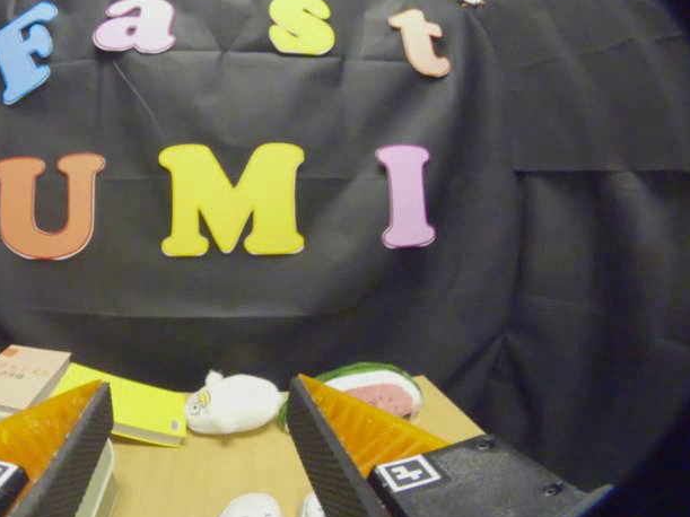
depth reading for the wooden worktop at <172, 497> - 37.2 centimeters.
measured depth of the point at <15, 44> - 45.7 centimeters.
the white plush toy at <235, 403> distance to camera - 55.8 centimeters.
the yellow booklet at <132, 406> z-depth - 50.2 centimeters.
the point at <128, 289> depth estimate - 67.6 centimeters.
depth reading for the point at <228, 427> - 54.4 centimeters.
depth at the point at <326, 138> - 78.3 centimeters.
more distant: the point at <159, 474> or the point at <162, 322> - The point at <162, 322>.
